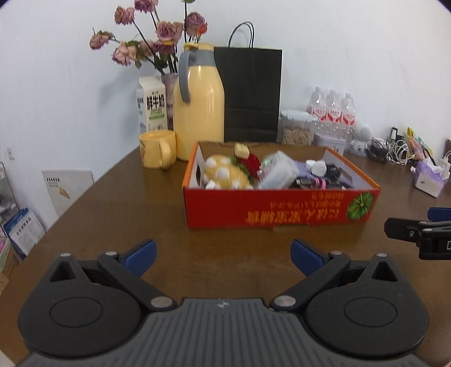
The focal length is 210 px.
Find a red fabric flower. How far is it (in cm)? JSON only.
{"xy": [252, 162], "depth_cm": 34.3}
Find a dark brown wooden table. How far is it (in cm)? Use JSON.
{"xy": [118, 203], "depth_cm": 36.4}
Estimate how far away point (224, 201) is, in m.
0.274
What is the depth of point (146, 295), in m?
0.062
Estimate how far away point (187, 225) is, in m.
0.316
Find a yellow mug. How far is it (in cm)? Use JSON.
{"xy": [156, 150], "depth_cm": 48.0}
